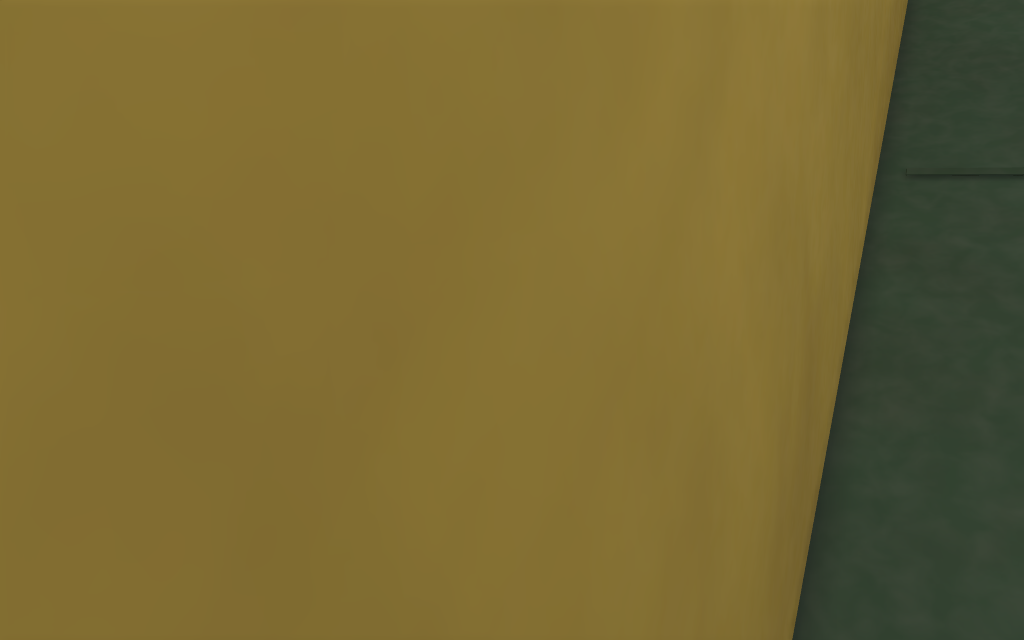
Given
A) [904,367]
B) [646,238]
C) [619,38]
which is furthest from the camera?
[904,367]

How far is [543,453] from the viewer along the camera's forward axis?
1.044 feet

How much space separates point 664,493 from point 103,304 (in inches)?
14.41

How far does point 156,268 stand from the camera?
0.156 meters

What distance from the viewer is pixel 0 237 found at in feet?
0.426

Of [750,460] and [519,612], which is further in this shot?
[750,460]

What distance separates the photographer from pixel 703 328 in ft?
1.715

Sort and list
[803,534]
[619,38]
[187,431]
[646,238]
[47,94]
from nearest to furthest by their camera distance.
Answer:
[47,94] < [187,431] < [619,38] < [646,238] < [803,534]

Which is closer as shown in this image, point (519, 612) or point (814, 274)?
point (519, 612)

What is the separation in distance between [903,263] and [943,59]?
2.493ft

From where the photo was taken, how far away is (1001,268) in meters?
1.402

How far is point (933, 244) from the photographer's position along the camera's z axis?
4.870ft

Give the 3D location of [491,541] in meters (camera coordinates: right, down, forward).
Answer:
(-0.006, 0.070, 0.285)

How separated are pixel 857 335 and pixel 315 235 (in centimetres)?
129.2

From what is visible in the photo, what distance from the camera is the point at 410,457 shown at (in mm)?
237

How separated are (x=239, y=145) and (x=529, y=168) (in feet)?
0.438

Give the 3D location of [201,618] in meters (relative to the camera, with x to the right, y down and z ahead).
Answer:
(-0.059, 0.057, 0.171)

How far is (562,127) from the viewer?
0.314 metres

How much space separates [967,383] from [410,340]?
1.197 m

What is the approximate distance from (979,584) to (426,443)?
970 millimetres

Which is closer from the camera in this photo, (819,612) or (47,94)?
(47,94)

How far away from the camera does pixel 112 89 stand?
14.5 cm

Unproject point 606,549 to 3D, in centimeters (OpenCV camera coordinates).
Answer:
(4.1, 9.9, 38.9)
